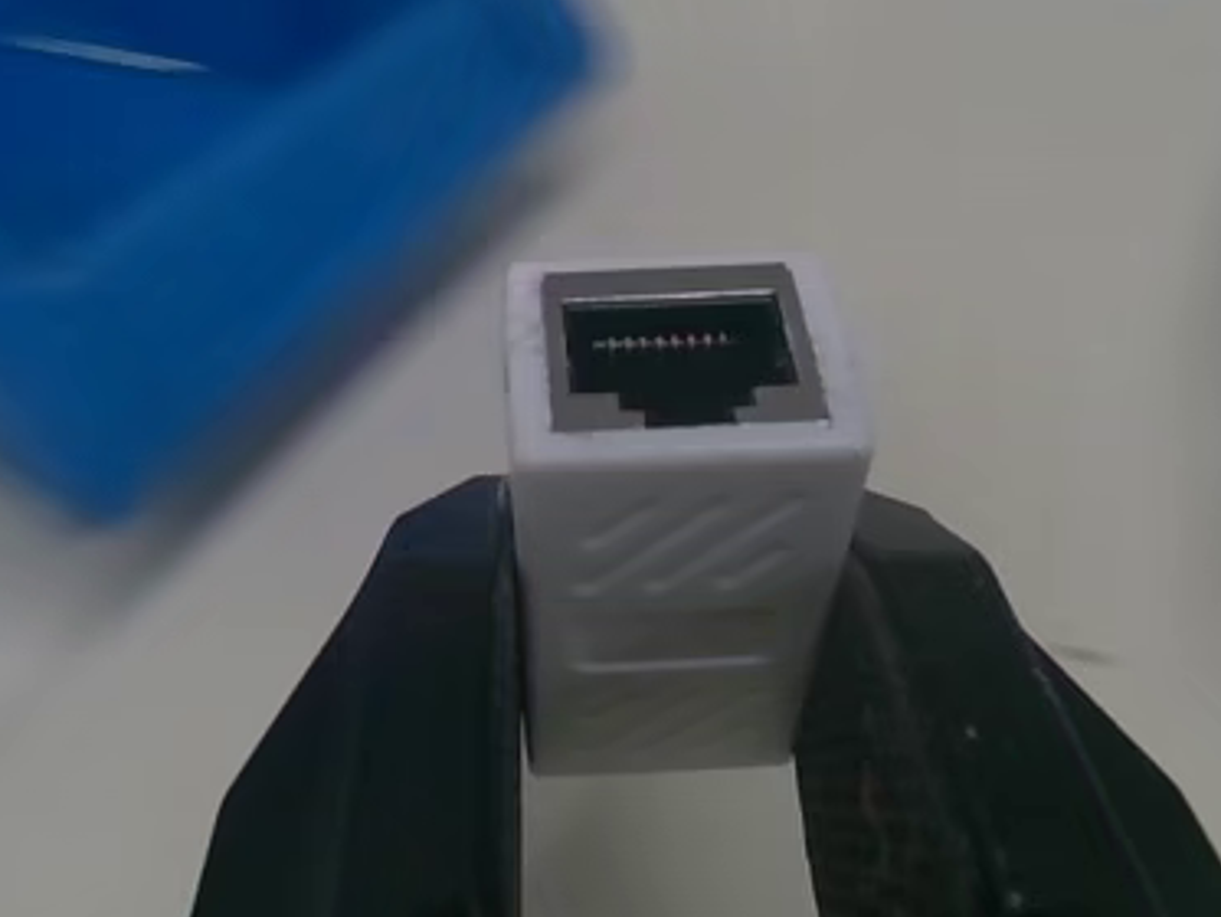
Question: width of the small white plastic coupler block?
Answer: 2.0cm

Question: Tell me how far into the scene the small white plastic coupler block sits, measured from the camera.
Answer: 7.8cm

